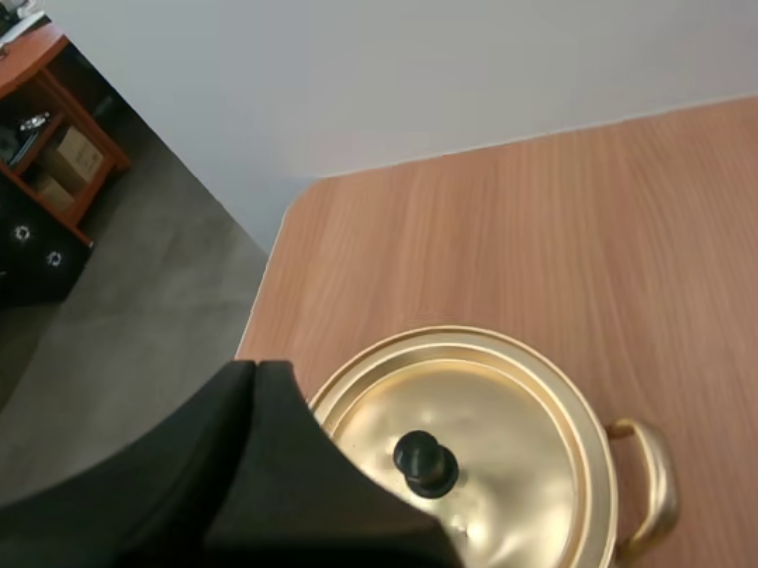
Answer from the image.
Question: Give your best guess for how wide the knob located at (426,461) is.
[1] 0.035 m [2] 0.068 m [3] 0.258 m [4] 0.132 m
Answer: 1

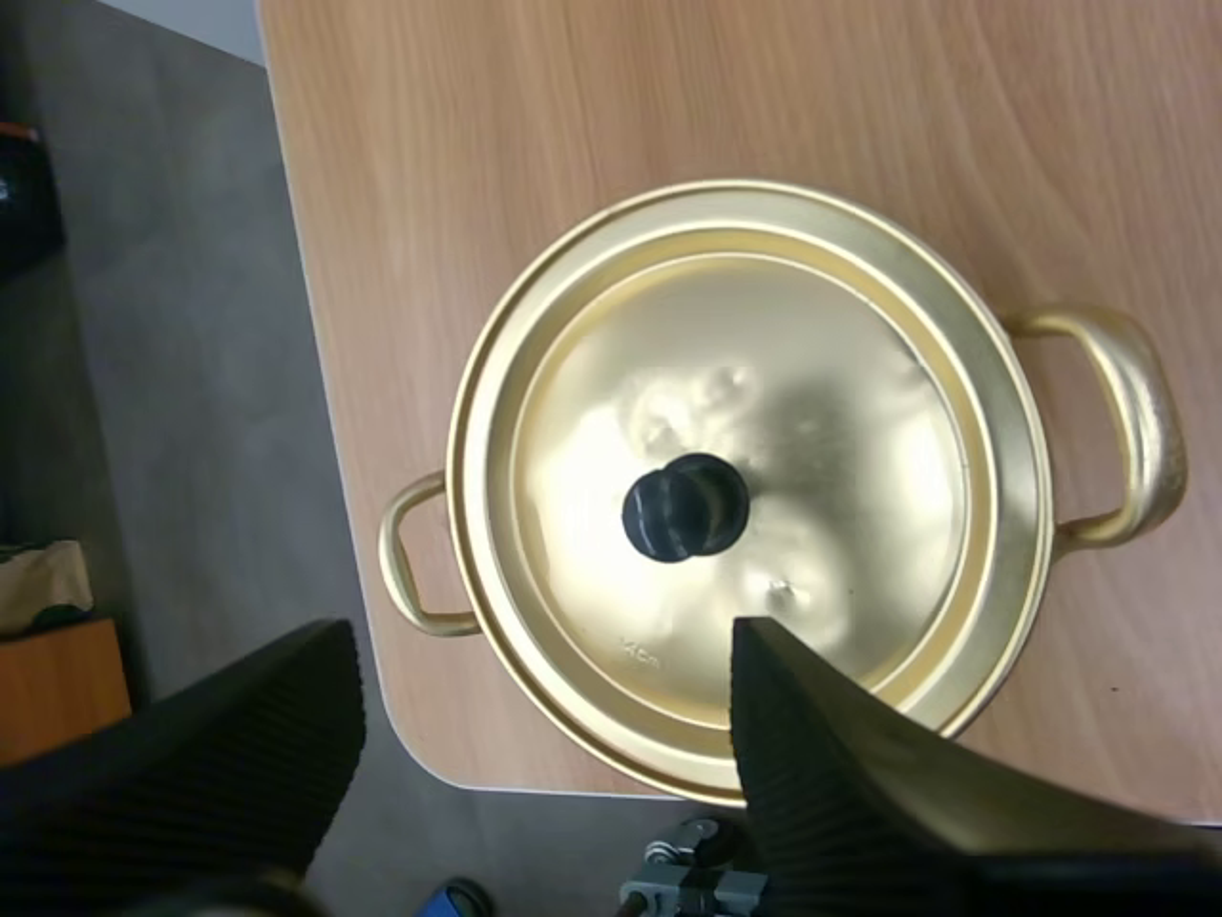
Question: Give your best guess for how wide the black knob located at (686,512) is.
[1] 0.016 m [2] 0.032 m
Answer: 2

